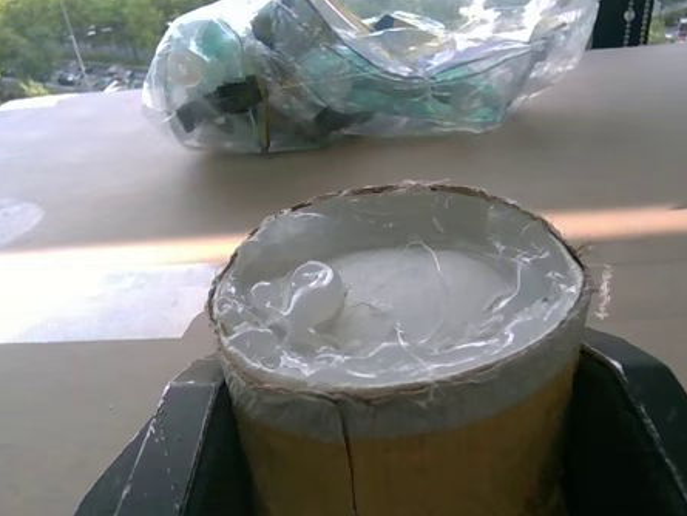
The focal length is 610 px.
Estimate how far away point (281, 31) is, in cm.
33.5
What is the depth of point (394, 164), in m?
0.38
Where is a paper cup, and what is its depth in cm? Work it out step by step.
Location: (400, 323)
Edges: (243, 442), (559, 435)
Size in pixels = √((559 − 243)² + (442 − 435)²) = 316 px
Actual size ≈ 4.0 cm
Depth = focal length × actual size ÷ size in pixels = 610 × 4.0 ÷ 316 = 7.7 cm
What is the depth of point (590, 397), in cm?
7.7
